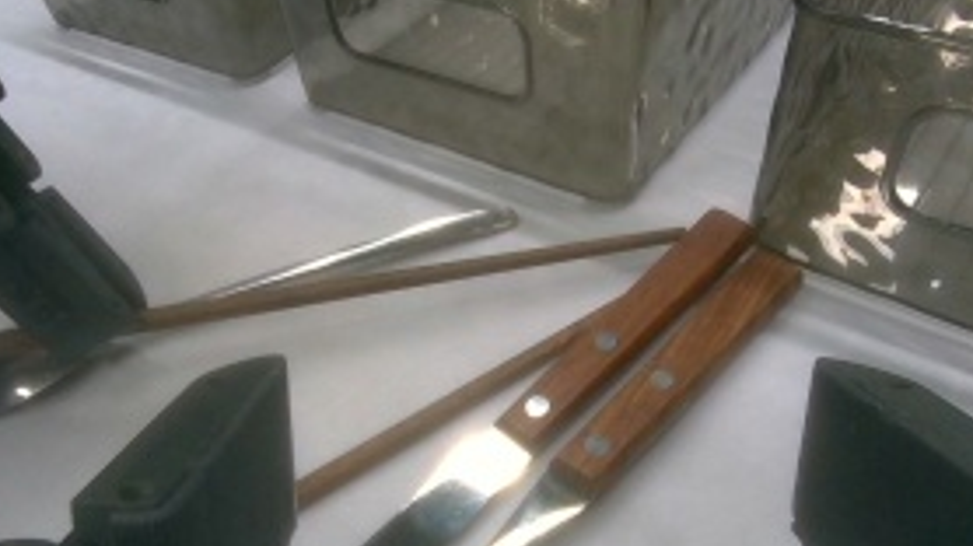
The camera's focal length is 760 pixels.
What's the range from the camera to the knife seen at [488, 460]? No need to be exact.
194 millimeters

Looking at the picture, what's the actual width of the brown handle seen at [670, 379]? No need to be exact.
14 millimeters

